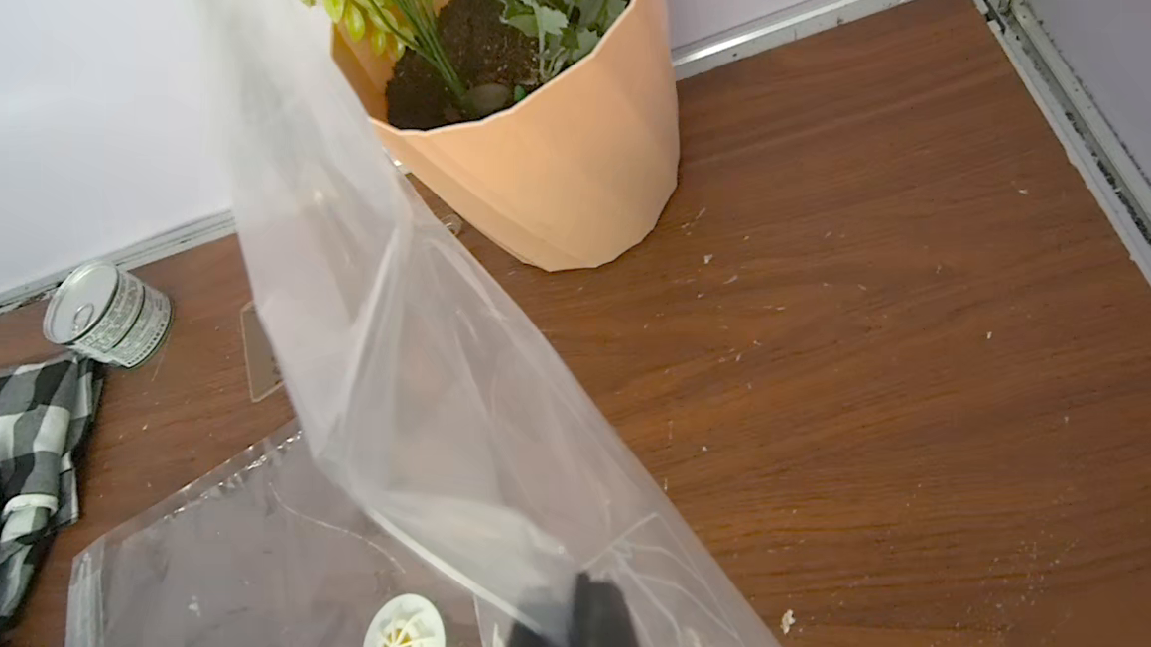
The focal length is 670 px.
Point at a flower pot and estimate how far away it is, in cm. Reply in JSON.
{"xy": [560, 172], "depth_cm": 39.5}
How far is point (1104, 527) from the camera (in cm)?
32.5
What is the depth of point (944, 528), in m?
0.346
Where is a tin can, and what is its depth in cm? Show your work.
Position in the image: (110, 316)
Edges: (55, 292), (163, 336)
Size in the image = sqrt((163 - 55)^2 + (336 - 292)^2) = 117 px
Real size ≈ 10.5 cm
Depth = focal length * real size / size in the image = 670 * 10.5 / 117 = 60.1 cm
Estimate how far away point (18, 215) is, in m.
0.660
